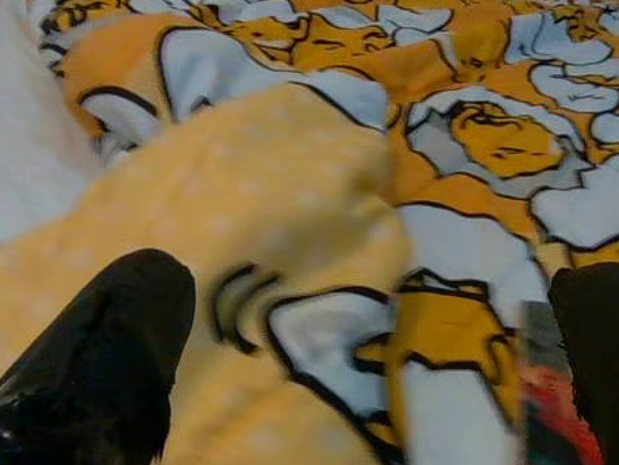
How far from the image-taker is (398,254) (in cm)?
28.1

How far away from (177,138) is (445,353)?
185 mm

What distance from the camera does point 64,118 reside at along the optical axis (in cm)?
45.6

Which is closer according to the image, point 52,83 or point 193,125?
point 193,125

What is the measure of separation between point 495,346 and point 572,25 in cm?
65.1

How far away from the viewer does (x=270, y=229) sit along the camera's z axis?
24.7cm

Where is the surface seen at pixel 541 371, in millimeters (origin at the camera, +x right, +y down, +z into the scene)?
(122, 73, 285)

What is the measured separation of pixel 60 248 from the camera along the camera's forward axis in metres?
0.27

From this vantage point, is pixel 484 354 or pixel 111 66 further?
pixel 111 66

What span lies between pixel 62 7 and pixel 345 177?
0.38 m

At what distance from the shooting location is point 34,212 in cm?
36.2

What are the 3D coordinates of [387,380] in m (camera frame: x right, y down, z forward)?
(0.035, 0.066, 0.245)

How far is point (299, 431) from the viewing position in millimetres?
207

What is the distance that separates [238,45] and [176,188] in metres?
0.17

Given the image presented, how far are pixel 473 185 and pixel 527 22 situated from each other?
393 millimetres

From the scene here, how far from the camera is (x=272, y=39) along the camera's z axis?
0.60m

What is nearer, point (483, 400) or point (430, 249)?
point (483, 400)

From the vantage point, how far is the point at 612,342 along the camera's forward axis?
8.3cm

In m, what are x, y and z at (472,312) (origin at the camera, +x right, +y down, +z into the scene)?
(0.094, 0.047, 0.316)

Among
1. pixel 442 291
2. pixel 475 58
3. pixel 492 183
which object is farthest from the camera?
pixel 475 58

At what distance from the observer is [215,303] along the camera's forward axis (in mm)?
226

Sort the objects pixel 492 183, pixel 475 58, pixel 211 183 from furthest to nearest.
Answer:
pixel 475 58, pixel 492 183, pixel 211 183

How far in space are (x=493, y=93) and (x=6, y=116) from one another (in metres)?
0.46
